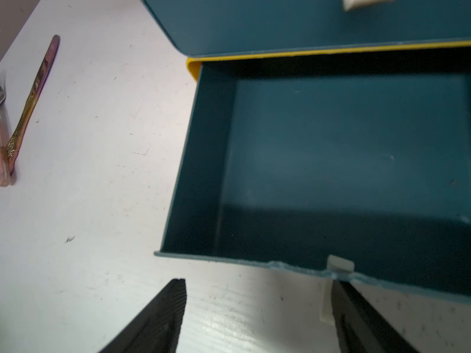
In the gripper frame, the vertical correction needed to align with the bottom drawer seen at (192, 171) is 1.3 inches up.
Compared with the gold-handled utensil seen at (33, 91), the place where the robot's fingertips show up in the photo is lower.
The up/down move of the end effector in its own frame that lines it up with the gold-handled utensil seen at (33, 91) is 2.4 inches up.
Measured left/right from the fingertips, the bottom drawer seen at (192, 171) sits 1.6 inches left.
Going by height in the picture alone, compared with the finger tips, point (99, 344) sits lower.
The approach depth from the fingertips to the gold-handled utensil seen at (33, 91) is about 9.4 inches.
